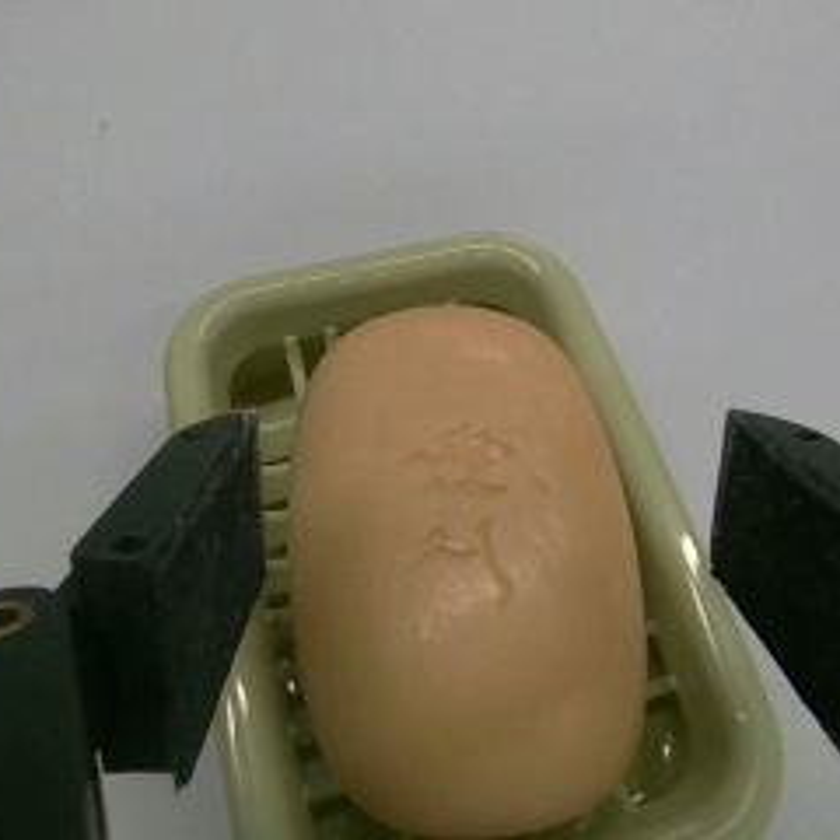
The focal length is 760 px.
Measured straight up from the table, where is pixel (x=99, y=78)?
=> 0.0 in
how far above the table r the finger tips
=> 2.0 in
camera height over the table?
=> 6.2 in
